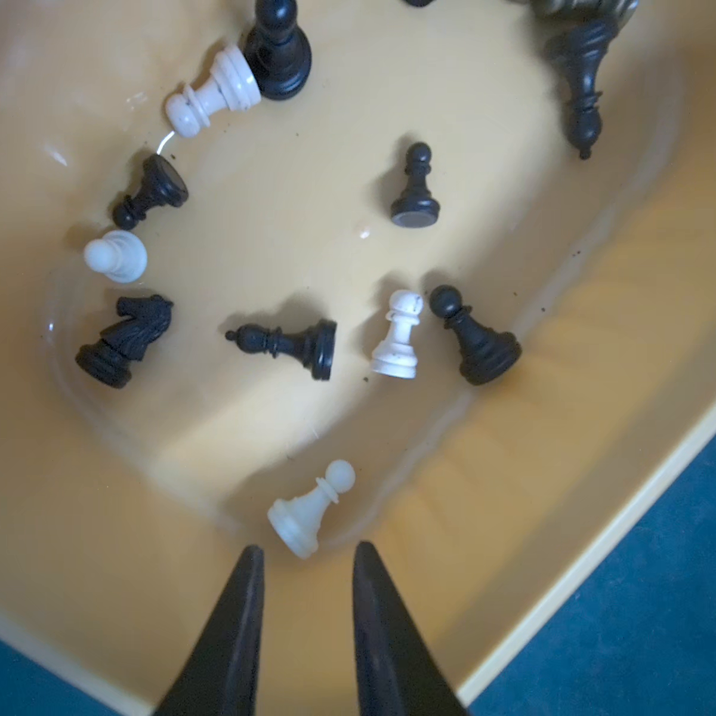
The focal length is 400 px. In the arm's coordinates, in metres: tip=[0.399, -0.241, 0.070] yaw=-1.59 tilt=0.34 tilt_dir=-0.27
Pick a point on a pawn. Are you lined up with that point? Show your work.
Pawn: at (295, 515)
Spot straight below the gripper: (294, 472)
Offset right in the image ~ -0.001 m
Offset up in the image ~ -0.011 m
Image right, in the arm's axes = (cos(yaw), sin(yaw)) = (cos(-1.59), sin(-1.59)) = (-0.019, -1.000)
Image up, in the arm's axes = (-sin(yaw), cos(yaw)) = (1.000, -0.019)
Move = offset right * image right + offset up * image up = -0.001 * (-0.019, -1.000) + (-0.011) * (1.000, -0.019) = (-0.011, 0.001) m
New position = tip + move = (0.399, -0.241) + (-0.011, 0.001) = (0.388, -0.240) m
Distance to move = sqrt((-0.011)**2 + 0.001**2) = 0.011 m
Lined up (within 0.02 m)? 0.011 < 0.02, so yes
